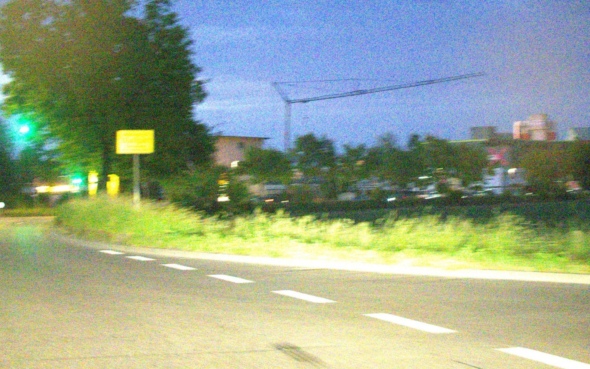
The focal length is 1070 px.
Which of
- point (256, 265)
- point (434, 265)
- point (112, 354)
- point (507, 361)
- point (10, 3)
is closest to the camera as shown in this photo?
point (507, 361)

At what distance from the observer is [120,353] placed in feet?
30.7

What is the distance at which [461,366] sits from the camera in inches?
329

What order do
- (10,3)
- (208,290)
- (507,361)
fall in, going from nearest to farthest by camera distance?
(507,361), (208,290), (10,3)

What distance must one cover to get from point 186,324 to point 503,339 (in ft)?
11.3

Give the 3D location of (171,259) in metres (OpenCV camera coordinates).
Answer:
(-2.53, 1.51, 21.85)

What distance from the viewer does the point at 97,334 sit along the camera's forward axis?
10662 millimetres

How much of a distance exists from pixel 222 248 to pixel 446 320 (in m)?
10.7

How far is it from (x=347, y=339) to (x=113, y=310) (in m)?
3.71

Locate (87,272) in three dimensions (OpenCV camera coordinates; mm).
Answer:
(-3563, 1505, 18423)

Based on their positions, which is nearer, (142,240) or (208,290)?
(208,290)

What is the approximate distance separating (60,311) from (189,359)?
4.03m

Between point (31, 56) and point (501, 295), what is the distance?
2992cm

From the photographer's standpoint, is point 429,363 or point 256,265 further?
point 256,265

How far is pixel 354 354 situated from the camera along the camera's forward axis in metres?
9.05

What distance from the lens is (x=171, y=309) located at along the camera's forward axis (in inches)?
499

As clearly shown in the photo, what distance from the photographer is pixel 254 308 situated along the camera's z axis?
1250 cm

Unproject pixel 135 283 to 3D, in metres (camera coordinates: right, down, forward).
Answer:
(-2.39, 1.47, 16.02)

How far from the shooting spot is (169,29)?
43385mm

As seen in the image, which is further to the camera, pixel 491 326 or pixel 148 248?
pixel 148 248

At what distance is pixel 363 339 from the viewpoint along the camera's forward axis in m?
9.89

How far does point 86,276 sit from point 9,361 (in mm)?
8593

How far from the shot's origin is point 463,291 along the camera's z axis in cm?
1404
